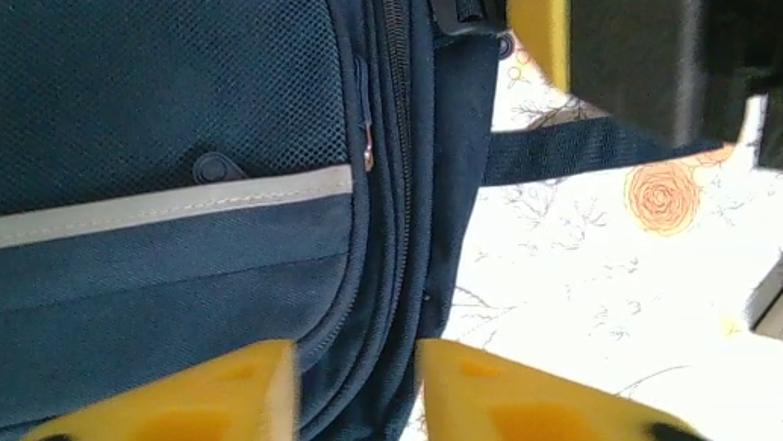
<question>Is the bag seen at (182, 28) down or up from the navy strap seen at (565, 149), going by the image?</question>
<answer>up</answer>
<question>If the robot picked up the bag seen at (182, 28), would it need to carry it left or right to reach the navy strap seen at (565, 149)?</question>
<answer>right</answer>
